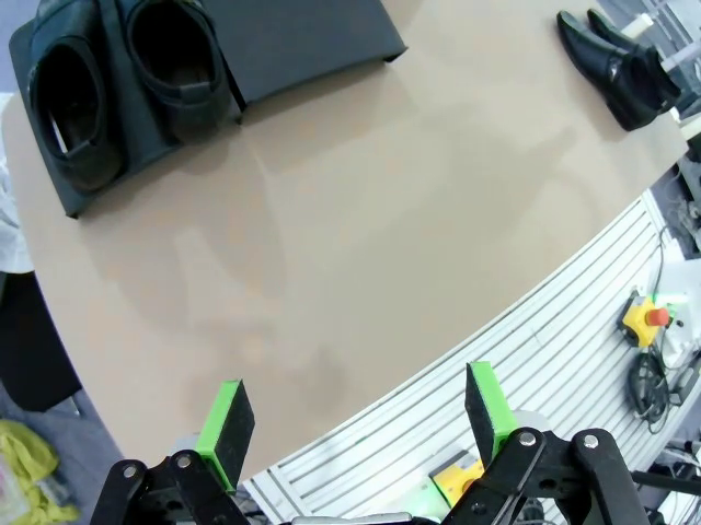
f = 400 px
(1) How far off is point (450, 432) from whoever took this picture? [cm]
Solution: Approximately 58.6 centimetres
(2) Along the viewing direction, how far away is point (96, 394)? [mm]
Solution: Approximately 360 millimetres
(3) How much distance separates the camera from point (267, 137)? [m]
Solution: Approximately 0.443 metres
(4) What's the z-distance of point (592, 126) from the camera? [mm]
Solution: Approximately 577 millimetres
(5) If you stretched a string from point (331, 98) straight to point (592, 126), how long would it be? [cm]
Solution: Approximately 45.7 centimetres
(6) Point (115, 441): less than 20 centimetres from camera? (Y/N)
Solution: N
